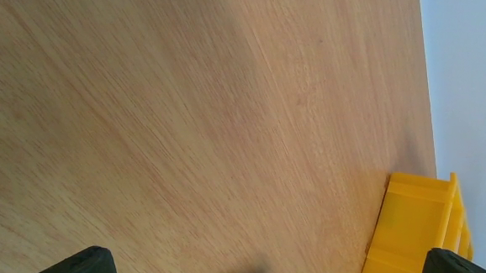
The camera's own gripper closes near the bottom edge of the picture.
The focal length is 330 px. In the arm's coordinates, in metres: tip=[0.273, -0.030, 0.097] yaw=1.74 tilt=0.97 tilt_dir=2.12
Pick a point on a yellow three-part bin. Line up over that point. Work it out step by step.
Yellow three-part bin: at (423, 217)
Spot straight below the gripper: (111, 206)
Error right in the picture ~ 0.336 m
Error up in the picture ~ -0.085 m
Picture right, in the arm's axes = (cos(yaw), sin(yaw)) = (cos(1.74), sin(1.74)) = (-0.168, 0.986)
Picture up, in the arm's axes = (-sin(yaw), cos(yaw)) = (-0.986, -0.168)
Move = error right * picture right + error up * picture up = 0.336 * (-0.168, 0.986) + (-0.085) * (-0.986, -0.168) = (0.027, 0.346) m
New position = tip + move = (0.273, -0.030) + (0.027, 0.346) = (0.300, 0.316) m
Length of the move = sqrt(0.027**2 + 0.346**2) = 0.347 m
Lined up to begin with (within 0.02 m)? 0.347 >= 0.02, so no
